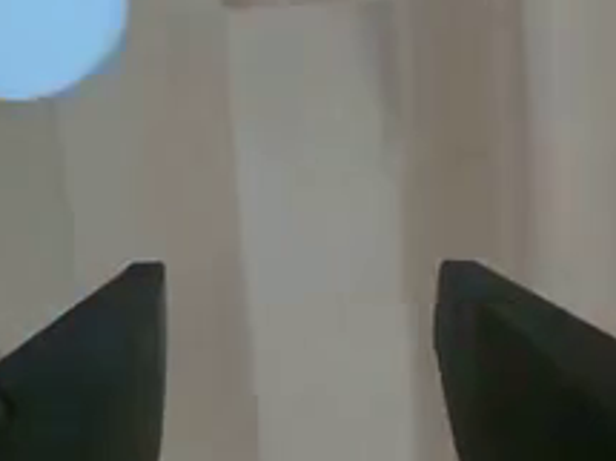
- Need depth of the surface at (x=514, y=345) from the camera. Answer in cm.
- 8.7 centimetres
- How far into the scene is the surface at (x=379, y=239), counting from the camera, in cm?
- 25.2 centimetres
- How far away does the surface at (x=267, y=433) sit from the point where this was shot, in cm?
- 25.8 centimetres
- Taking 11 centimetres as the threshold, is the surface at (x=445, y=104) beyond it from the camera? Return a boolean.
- True
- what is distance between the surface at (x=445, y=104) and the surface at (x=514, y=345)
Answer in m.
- 0.167 metres
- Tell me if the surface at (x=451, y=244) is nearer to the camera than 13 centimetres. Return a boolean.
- False
